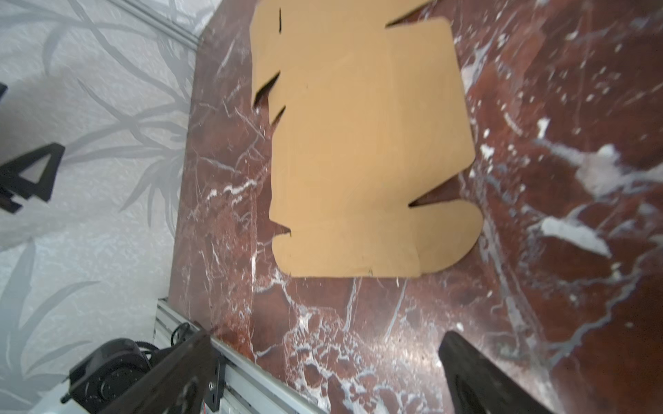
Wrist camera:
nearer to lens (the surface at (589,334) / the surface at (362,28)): The surface at (589,334)
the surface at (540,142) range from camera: 136 mm
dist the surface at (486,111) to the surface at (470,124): 11 mm
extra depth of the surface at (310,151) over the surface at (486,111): 117 mm
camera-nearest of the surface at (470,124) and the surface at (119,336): The surface at (470,124)
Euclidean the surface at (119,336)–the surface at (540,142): 838 mm
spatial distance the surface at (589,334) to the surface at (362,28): 280 mm
